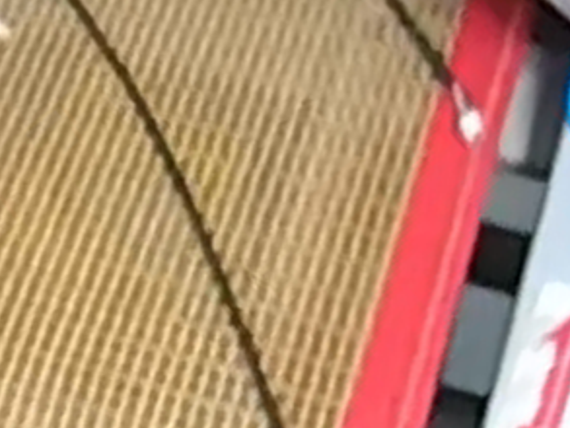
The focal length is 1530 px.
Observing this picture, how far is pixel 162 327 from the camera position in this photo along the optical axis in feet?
1.455

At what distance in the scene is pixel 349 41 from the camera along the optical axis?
1.590ft

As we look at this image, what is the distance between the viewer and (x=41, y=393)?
0.437 metres

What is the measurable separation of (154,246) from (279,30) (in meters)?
0.085

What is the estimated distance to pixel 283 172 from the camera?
46.2 centimetres

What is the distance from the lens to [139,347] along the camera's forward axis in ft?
1.452

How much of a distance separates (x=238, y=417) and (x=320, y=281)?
46 millimetres

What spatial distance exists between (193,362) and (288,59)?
105 millimetres

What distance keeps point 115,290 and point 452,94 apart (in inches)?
4.69

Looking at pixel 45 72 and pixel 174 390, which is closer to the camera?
pixel 174 390

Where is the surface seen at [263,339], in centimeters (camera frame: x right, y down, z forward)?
(-0.6, 3.6, 43.7)

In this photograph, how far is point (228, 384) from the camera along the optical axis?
0.434 m

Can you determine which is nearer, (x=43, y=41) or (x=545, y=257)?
(x=545, y=257)

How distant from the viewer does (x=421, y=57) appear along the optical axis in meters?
0.481

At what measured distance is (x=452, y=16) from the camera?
19.29 inches

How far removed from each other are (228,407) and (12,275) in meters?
0.078

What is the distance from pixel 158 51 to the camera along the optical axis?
0.487 meters

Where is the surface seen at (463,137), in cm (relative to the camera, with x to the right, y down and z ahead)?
(5.4, -2.3, 46.6)

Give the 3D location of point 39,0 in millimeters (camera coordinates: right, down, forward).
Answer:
(-79, -69, 490)

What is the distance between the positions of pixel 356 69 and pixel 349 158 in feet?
0.108
